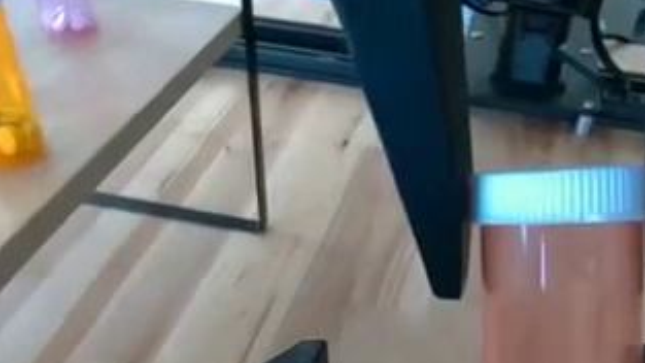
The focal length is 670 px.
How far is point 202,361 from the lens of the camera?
365 mm

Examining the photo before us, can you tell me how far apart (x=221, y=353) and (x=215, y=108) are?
0.867 ft

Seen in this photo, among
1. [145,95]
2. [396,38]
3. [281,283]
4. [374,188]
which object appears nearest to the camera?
[396,38]

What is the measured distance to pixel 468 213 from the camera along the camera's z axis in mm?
94

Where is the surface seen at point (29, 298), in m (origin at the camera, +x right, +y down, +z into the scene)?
(-0.166, 0.068, 0.408)

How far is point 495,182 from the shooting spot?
0.09m

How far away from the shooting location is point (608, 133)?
0.55 m

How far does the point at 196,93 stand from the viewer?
60.1 cm

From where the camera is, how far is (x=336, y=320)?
385mm

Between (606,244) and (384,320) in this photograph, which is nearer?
(606,244)

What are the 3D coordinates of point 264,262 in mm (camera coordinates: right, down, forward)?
(-35, 52, 426)

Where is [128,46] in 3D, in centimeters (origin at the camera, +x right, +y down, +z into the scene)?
(-8.5, -6.0, 32.8)

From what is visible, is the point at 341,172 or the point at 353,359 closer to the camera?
the point at 353,359

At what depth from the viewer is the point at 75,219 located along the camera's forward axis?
465mm

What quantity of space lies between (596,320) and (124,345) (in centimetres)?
33.3

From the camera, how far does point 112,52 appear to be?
0.32m

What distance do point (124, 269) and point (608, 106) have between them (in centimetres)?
39.9

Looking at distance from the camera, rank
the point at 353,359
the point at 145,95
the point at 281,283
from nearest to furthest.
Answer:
the point at 145,95
the point at 353,359
the point at 281,283

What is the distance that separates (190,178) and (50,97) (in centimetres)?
21.4

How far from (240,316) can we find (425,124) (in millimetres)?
322

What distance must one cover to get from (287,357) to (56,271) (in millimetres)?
362

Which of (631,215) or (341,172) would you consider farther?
(341,172)

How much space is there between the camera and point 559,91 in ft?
1.82
